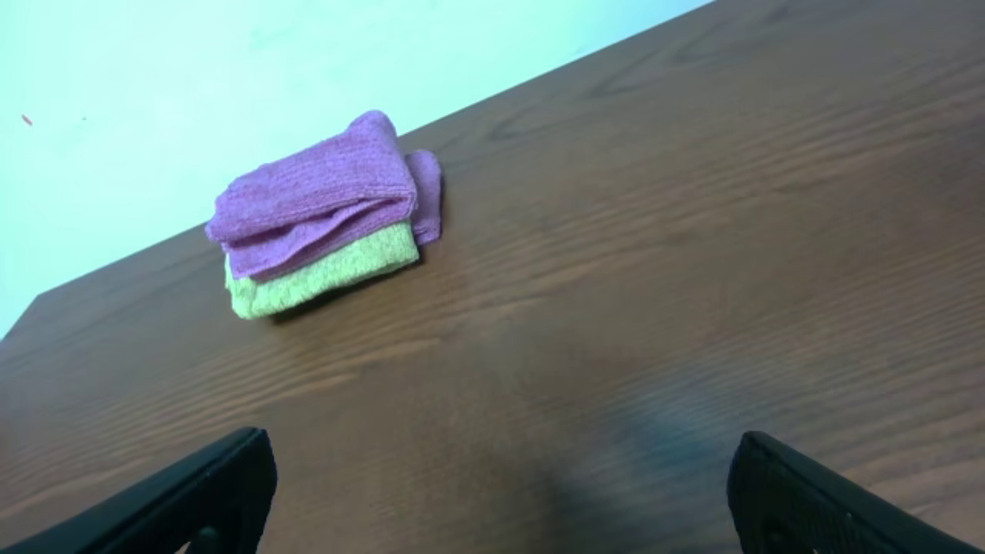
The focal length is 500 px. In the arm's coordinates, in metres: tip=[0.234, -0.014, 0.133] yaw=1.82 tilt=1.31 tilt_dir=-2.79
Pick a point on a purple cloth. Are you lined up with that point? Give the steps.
Purple cloth: pixel (323, 197)
Going straight down, the gripper lands: below the picture
Gap right in the picture ≈ -0.151 m
Gap up in the picture ≈ 0.252 m
Picture right, in the arm's axes = (cos(yaw), sin(yaw)) = (cos(1.82), sin(1.82)) = (-0.247, 0.969)
Picture up, in the arm's axes = (-sin(yaw), cos(yaw)) = (-0.969, -0.247)
Move = gap right × picture right + gap up × picture up = -0.151 × (-0.247, 0.969) + 0.252 × (-0.969, -0.247) = (-0.207, -0.209) m
Goal = tip + move = (0.234, -0.014) + (-0.207, -0.209) = (0.027, -0.223) m
Length of the move = √((-0.207)² + (-0.209)²) = 0.294 m
Lined up (within 0.02 m)? 0.294 ≥ 0.02, so no
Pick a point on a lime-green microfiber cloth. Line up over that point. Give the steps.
Lime-green microfiber cloth: pixel (380, 253)
Going straight down, the gripper lands: below the picture
Gap right in the picture ≈ -0.132 m
Gap up in the picture ≈ 0.243 m
Picture right, in the arm's axes = (cos(yaw), sin(yaw)) = (cos(1.82), sin(1.82)) = (-0.247, 0.969)
Picture up, in the arm's axes = (-sin(yaw), cos(yaw)) = (-0.969, -0.247)
Move = gap right × picture right + gap up × picture up = -0.132 × (-0.247, 0.969) + 0.243 × (-0.969, -0.247) = (-0.203, -0.188) m
Goal = tip + move = (0.234, -0.014) + (-0.203, -0.188) = (0.031, -0.202) m
Length of the move = √((-0.203)² + (-0.188)²) = 0.277 m
Already lined up (within 0.02 m)? 0.277 ≥ 0.02, so no
